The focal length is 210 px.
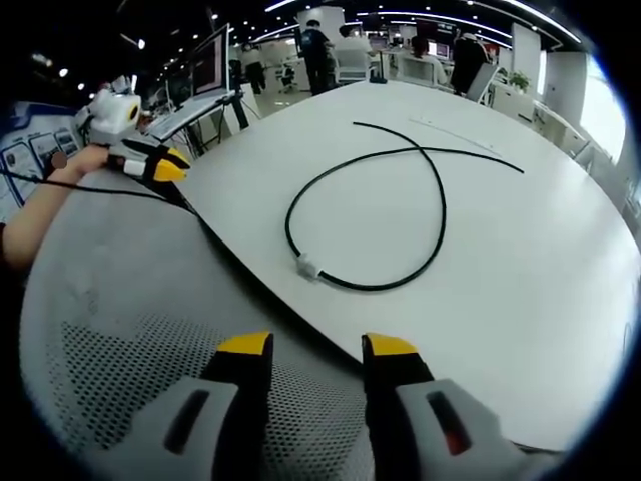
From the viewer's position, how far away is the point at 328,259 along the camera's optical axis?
26.6cm

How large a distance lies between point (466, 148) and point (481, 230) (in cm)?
27.7

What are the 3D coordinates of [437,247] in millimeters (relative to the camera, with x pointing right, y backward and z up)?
(151, -246, -4)

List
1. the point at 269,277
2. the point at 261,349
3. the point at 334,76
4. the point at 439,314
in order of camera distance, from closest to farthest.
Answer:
1. the point at 261,349
2. the point at 439,314
3. the point at 269,277
4. the point at 334,76

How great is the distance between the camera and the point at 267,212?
13.17 inches

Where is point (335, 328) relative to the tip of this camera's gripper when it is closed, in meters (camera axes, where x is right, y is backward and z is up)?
(0.011, -0.087, -0.028)

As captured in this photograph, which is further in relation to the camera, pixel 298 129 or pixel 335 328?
pixel 298 129

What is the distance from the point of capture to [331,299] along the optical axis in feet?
0.766

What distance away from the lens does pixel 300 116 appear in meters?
0.596

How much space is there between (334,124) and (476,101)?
1003mm

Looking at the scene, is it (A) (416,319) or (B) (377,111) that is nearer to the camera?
(A) (416,319)

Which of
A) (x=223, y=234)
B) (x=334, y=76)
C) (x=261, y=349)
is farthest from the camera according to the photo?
(x=334, y=76)

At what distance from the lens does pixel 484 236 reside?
0.804 ft

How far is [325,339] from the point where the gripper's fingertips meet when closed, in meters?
0.095

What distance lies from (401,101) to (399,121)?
0.238 m

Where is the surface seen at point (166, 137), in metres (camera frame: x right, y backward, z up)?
(-0.403, -0.395, 0.278)

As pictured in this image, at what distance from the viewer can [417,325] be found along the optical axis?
0.198m

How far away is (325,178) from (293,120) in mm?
357

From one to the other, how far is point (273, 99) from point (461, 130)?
4203 mm

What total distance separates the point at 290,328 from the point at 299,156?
1.141 ft

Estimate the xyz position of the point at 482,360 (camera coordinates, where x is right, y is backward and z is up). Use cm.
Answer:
(17.7, -15.5, -12.8)

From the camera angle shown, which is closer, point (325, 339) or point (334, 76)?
point (325, 339)

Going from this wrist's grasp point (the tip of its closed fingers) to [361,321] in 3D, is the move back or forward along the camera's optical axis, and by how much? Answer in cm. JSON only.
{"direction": "forward", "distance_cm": 8.7}

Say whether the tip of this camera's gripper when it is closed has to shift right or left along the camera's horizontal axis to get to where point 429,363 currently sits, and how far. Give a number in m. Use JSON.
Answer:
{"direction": "right", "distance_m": 0.107}

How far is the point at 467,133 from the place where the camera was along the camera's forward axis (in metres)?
0.439

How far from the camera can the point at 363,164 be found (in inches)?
14.92

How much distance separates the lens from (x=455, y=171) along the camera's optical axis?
33.9 cm
